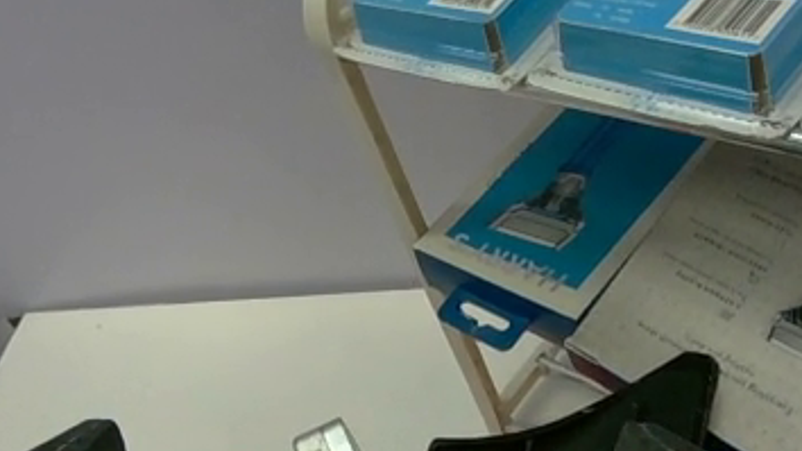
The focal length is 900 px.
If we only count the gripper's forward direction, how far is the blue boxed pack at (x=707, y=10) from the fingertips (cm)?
18.9 cm
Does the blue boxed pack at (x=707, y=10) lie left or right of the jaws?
Right
